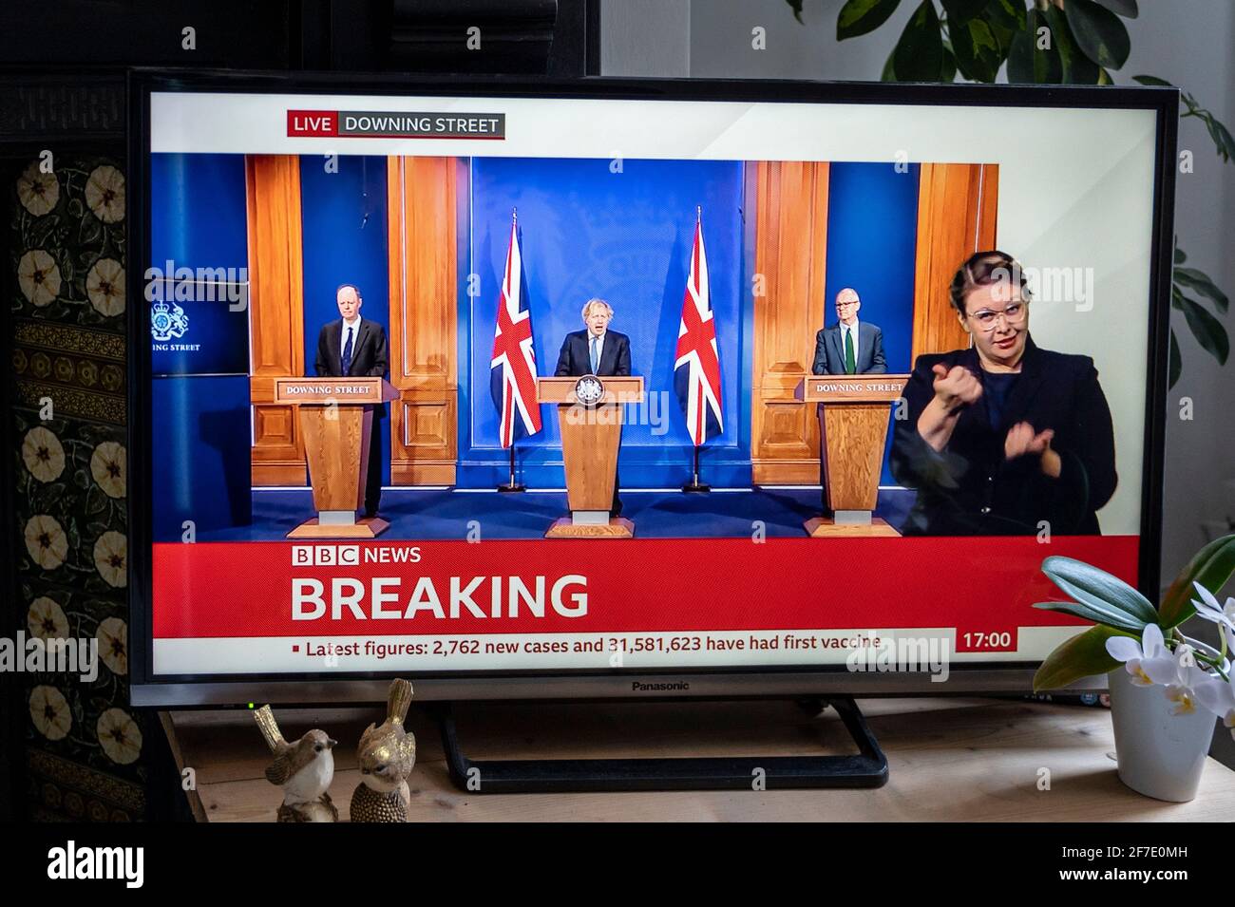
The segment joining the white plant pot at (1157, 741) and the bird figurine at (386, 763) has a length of 1.7 ft.
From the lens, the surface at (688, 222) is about 3.9 ft away.
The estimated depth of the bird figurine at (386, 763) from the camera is 3.4 ft.
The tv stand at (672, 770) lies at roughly 3.9 ft from the camera.
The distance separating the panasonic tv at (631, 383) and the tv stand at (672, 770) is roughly 0.9 ft.
